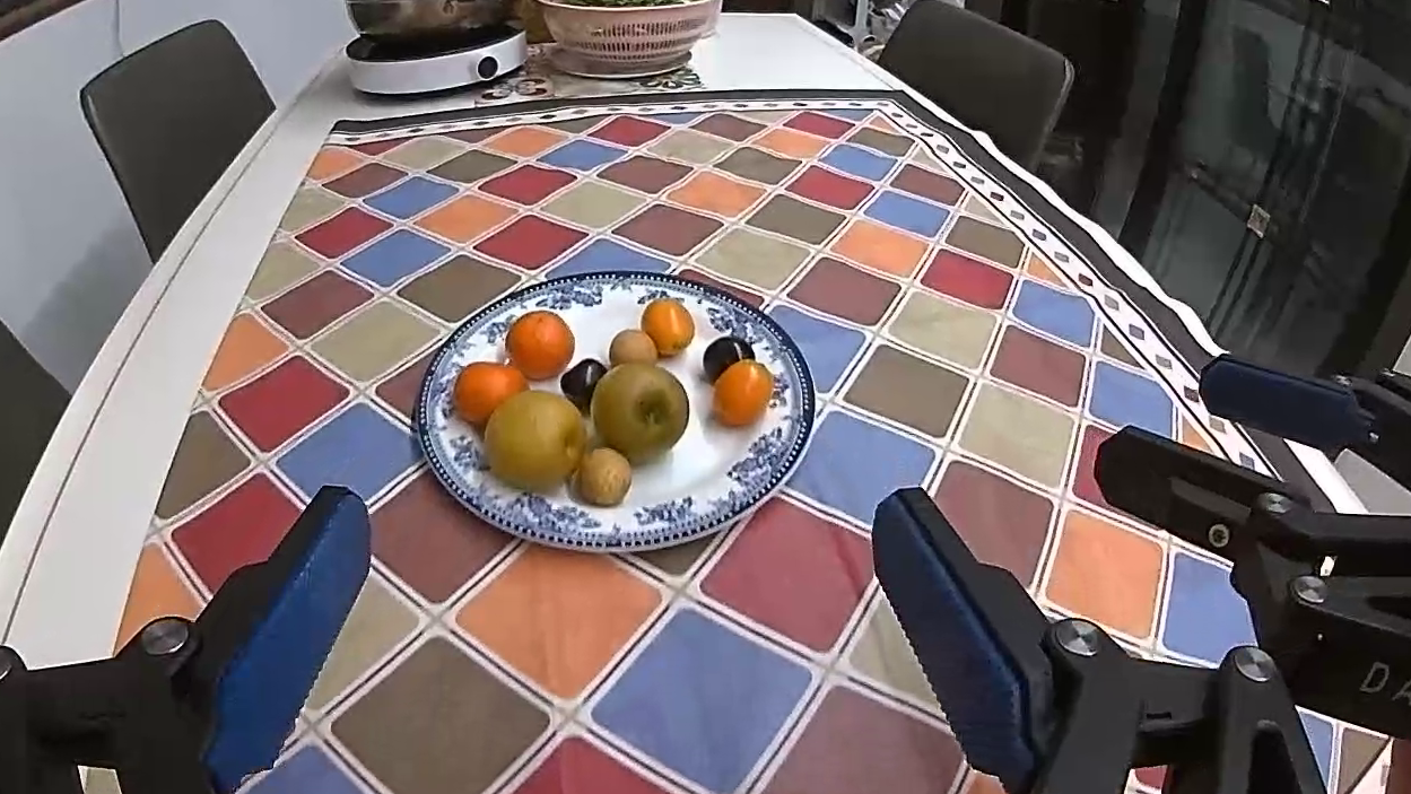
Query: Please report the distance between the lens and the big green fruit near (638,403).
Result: 33.2 cm.
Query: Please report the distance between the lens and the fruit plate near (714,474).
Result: 33.8 cm.
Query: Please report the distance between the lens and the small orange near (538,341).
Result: 39.2 cm.
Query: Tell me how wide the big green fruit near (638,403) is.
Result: 4.8 cm.
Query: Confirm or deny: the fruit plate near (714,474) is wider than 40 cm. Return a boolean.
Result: False
